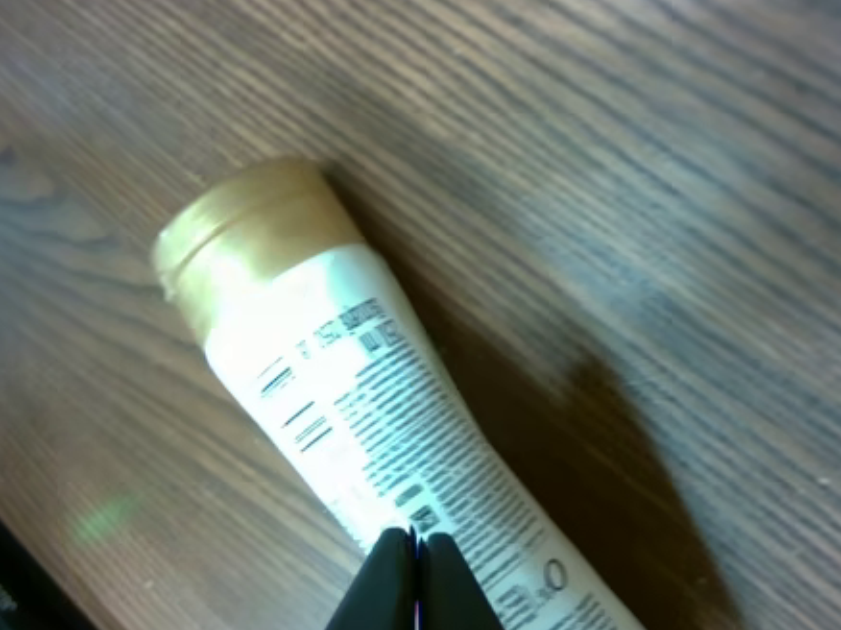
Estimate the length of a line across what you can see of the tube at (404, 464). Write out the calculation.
Real size ≈ 3.5 cm
Endpoints: (334, 515), (469, 417)
Size in pixels = √((469 - 334)² + (515 - 417)²) = 167 px
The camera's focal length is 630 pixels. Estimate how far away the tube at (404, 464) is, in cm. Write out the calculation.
Distance = focal length · real size / size in pixels = 630 · 3.5 / 167 = 13.2 cm
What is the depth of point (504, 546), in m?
0.12
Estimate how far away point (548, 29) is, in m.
0.13
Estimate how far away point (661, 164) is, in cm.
12.8
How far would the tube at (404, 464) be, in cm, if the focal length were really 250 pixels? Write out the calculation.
Distance = focal length · real size / size in pixels = 250 · 3.5 / 167 = 5.2 cm
